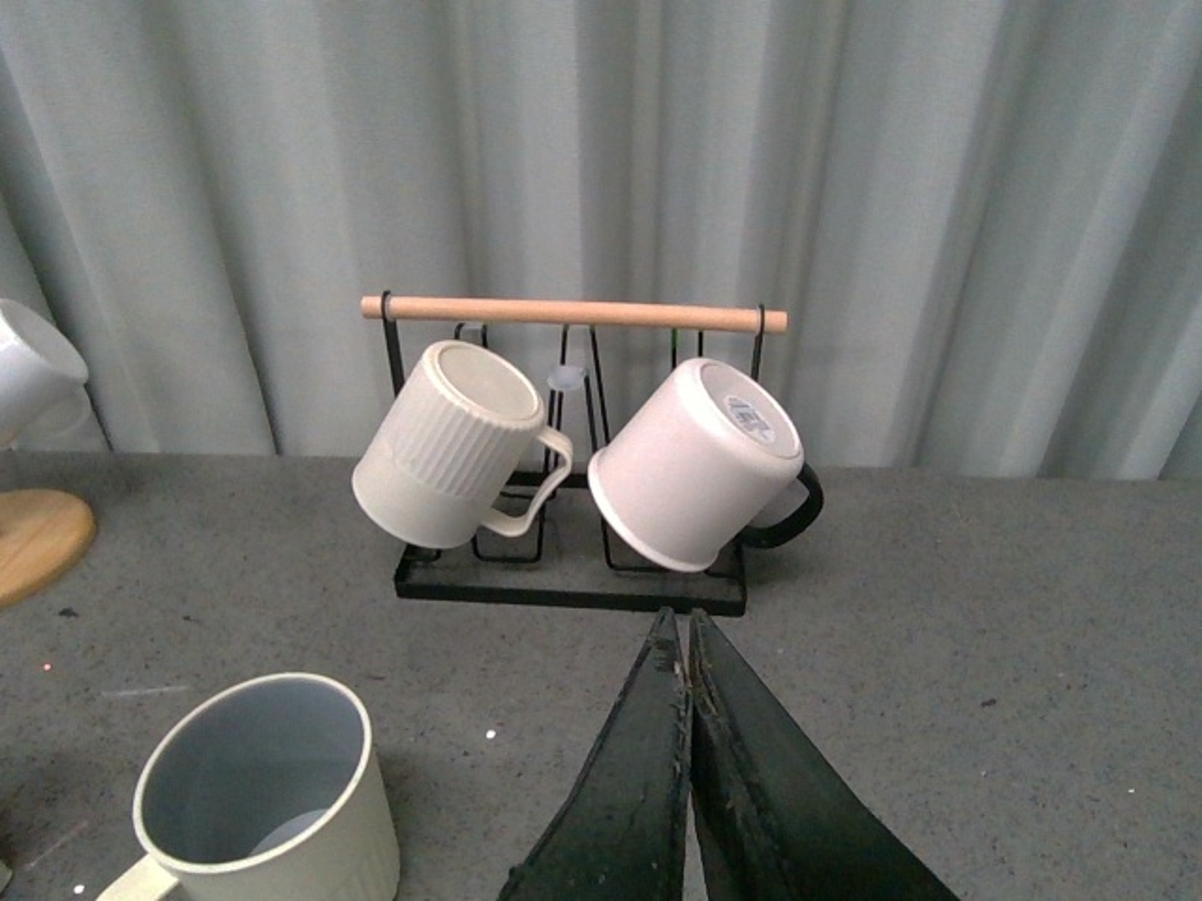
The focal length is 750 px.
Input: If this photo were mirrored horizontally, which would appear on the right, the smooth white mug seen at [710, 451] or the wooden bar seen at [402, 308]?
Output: The wooden bar
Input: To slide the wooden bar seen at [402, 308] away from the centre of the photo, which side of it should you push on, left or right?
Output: Right
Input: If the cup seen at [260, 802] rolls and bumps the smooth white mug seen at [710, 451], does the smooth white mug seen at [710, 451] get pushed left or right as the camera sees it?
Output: Right
